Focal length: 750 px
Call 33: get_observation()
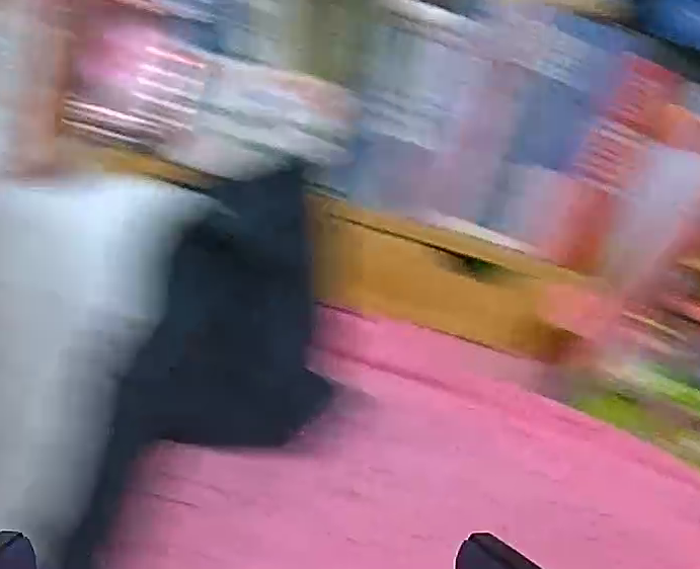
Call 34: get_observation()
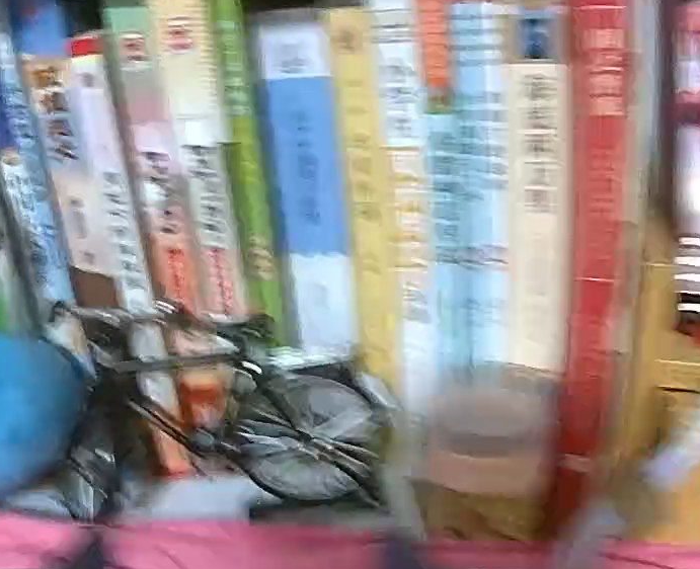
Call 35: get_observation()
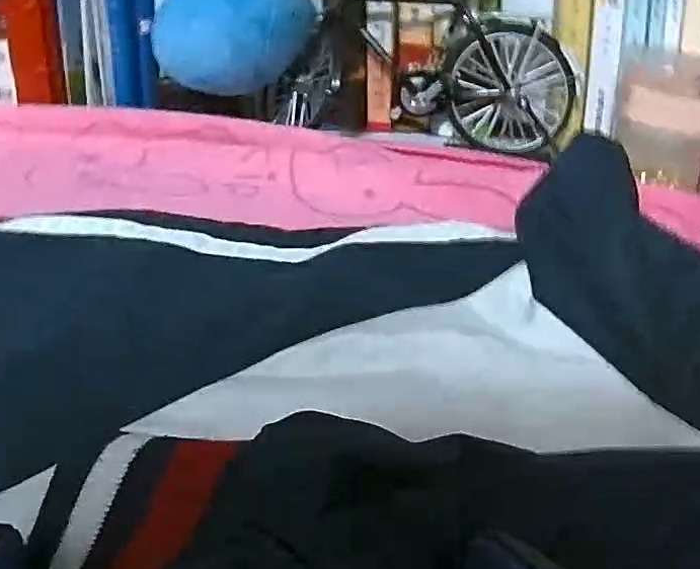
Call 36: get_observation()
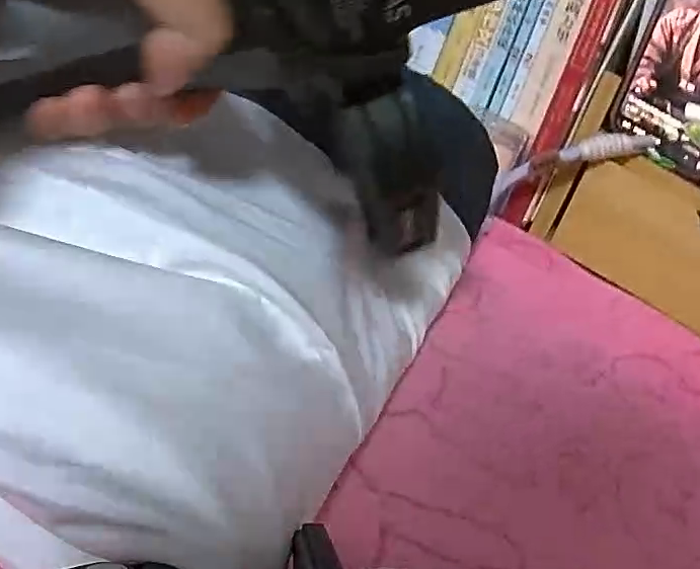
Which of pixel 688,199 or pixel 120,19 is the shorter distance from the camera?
pixel 120,19
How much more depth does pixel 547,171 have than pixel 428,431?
about 21.2 cm
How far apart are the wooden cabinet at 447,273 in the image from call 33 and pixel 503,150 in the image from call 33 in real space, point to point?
about 12.8 cm
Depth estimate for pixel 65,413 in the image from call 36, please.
about 13.0 cm
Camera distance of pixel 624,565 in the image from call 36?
about 22.4 cm
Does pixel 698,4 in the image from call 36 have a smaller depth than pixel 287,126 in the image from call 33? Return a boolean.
true
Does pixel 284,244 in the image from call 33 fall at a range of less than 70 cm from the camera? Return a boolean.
true
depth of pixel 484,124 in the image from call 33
about 65.7 cm
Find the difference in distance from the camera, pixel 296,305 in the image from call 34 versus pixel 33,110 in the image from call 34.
about 4.4 cm
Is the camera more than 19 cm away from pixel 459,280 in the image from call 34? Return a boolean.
true
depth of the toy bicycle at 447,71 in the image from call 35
about 36.7 cm
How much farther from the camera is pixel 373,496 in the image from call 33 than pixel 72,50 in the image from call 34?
7.5 cm
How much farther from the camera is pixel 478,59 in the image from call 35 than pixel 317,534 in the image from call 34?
5.6 cm
